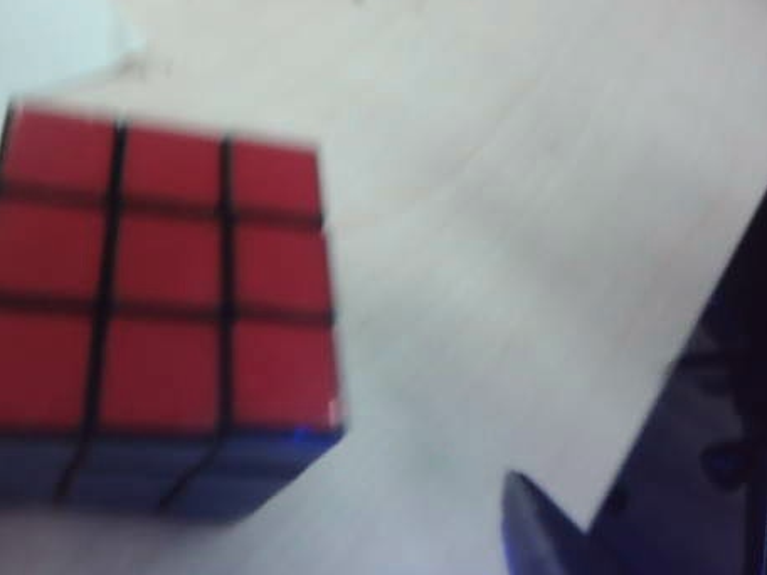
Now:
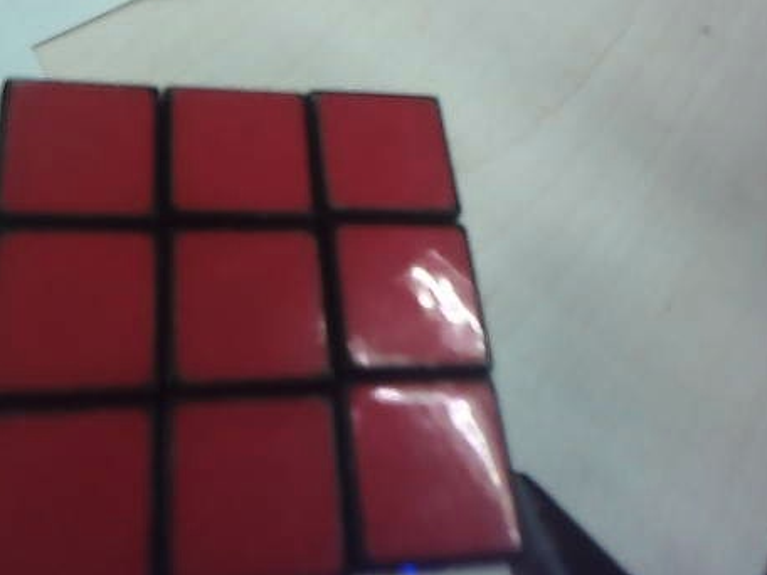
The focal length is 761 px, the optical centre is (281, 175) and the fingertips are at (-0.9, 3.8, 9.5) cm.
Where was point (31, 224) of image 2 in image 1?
[20, 195]
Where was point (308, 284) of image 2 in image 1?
[211, 257]
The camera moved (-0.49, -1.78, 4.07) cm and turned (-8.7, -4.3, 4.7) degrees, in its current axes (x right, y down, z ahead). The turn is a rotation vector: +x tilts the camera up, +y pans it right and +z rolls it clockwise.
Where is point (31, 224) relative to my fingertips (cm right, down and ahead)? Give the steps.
Match in image 1: (20, 195)
Lens distortion: small
Without the rotation = (20, 195) rotated by (8.7, 4.3, -4.7) degrees = (79, 99)
Shift in y = 99 - 224 = -125 px
Pixels from centre = 99 - 175 = -76 px
Depth = (focal length * move down - pixels from centre * move ahead) / shift = (761 * (-1.78) - (-76) * 4.07) / (-125) = (-1354.58 - (-309.32)) / (-125) = -1045.26 / (-125) = 8.4 cm
Right of the camera = (x - centre x) * depth / focal length = (31 - 281) * 8.4 / 761 = -2.8 cm
Down from the camera = (y - centre y) * depth / focal length = (224 - 175) * 8.4 / 761 = 0.5 cm
From the fingertips = (right, down, depth) - fingertips = (-2.8, 0.5, 8.4) - (-0.9, 3.8, 9.5) = (-1.9, -3.3, -1.1) cm
Would the fingertips close on that exact spot? no
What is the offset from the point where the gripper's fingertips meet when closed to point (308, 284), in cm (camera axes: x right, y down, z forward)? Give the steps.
Match in image 1: (211, 257)
Lens distortion: small
Without the rotation = (211, 257) rotated by (8.7, 4.3, -4.7) degrees = (271, 144)
Shift in y = 144 - 284 = -140 px
Pixels from centre = 144 - 175 = -31 px
Depth = (focal length * move down - pixels from centre * move ahead) / shift = (761 * (-1.78) - (-31) * 4.07) / (-140) = (-1354.58 - (-126.17)) / (-140) = -1228.41 / (-140) = 8.8 cm
Right of the camera = (x - centre x) * depth / focal length = (308 - 281) * 8.8 / 761 = 0.3 cm
Down from the camera = (y - centre y) * depth / focal length = (284 - 175) * 8.8 / 761 = 1.3 cm
From the fingertips = (right, down, depth) - fingertips = (0.3, 1.3, 8.8) - (-0.9, 3.8, 9.5) = (1.2, -2.5, -0.7) cm
Would the fingertips close on that exact spot? no
